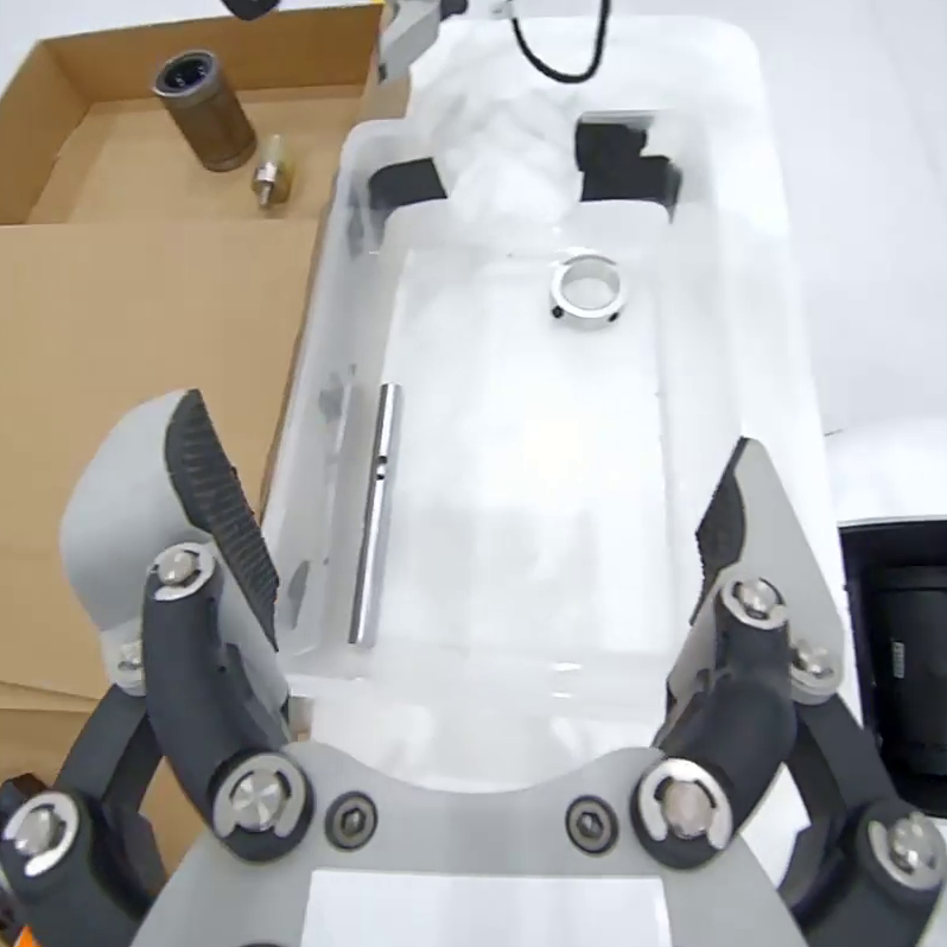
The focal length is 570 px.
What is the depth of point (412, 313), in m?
0.382
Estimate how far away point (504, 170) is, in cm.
42.9
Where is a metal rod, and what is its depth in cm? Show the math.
Pixel: (385, 442)
Endpoints: (360, 646), (394, 383)
Apparent size = sqrt((394 - 360)**2 + (646 - 383)**2) = 265 px
Physical size ~ 15.1 cm
Distance = focal length * physical size / apparent size = 570 * 15.1 / 265 = 32.5 cm
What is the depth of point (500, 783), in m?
0.272
